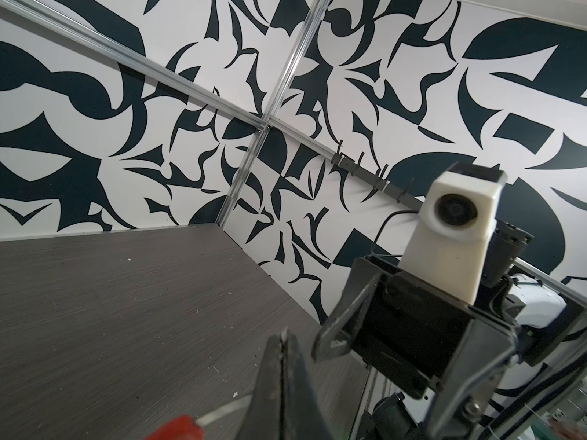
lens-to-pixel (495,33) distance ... 0.634 m.
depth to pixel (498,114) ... 0.638 m.
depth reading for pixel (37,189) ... 0.492 m.
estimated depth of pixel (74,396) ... 0.342 m.
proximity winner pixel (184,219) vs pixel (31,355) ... Pixel (31,355).
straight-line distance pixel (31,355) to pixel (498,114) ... 1.044 m.
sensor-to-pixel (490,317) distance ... 0.165 m.
